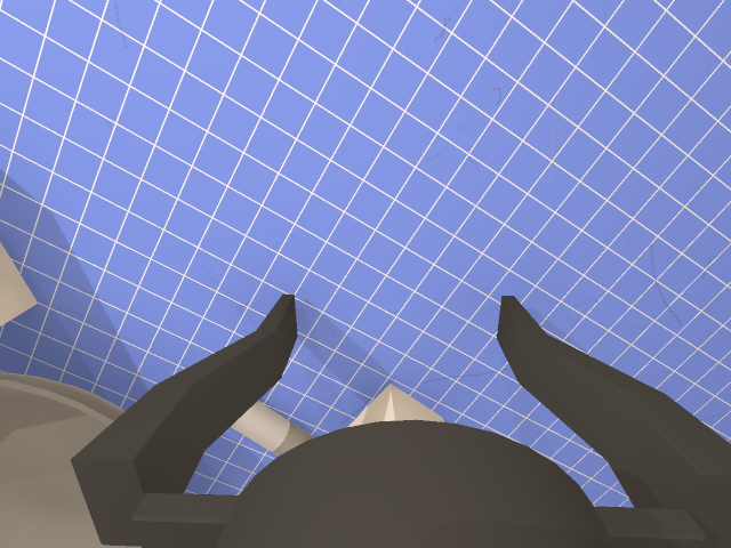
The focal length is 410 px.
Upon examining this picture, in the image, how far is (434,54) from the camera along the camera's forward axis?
13.0 cm

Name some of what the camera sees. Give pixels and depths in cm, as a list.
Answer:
- bowl (43, 461): 18.6 cm
- battery (270, 429): 17.1 cm

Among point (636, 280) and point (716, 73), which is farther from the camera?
point (636, 280)

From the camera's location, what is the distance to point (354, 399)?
0.181 meters

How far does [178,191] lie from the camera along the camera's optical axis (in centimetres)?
14.5

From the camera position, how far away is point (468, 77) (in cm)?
13.3

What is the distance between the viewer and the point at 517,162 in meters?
0.144

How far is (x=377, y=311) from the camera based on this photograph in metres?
0.165

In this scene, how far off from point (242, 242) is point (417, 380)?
94mm

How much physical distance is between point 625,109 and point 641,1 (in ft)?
0.101

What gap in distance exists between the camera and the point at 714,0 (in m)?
0.126

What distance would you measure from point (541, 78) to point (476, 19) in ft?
0.093

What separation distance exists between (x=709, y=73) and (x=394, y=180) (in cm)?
10.8

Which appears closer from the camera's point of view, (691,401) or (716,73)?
(716,73)

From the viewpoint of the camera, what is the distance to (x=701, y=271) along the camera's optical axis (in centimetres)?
16.1

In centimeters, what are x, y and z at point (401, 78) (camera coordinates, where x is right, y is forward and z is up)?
(1.2, 13.2, 6.3)

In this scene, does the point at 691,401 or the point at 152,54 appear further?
the point at 691,401

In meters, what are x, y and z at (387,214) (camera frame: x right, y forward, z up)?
(0.008, 0.150, 0.022)
